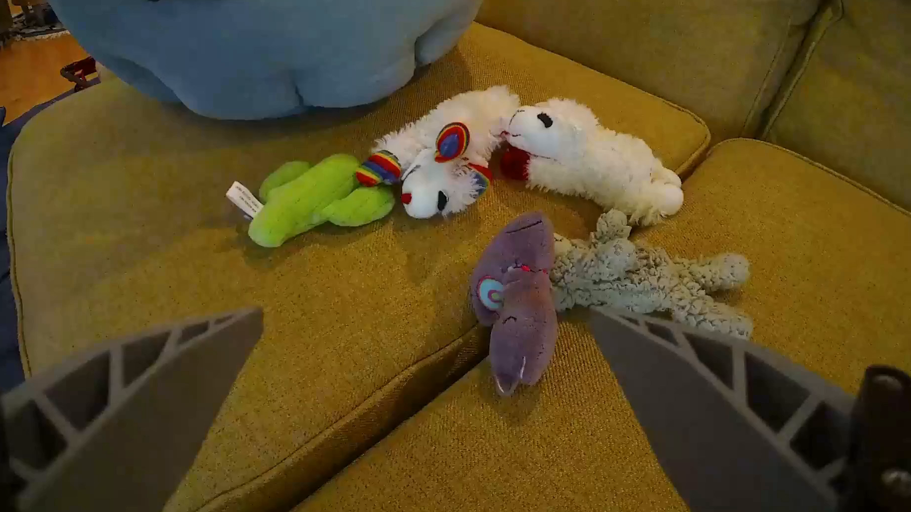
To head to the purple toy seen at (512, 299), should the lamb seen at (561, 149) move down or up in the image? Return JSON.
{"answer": "down"}
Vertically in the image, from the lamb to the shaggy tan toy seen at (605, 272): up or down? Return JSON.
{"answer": "down"}
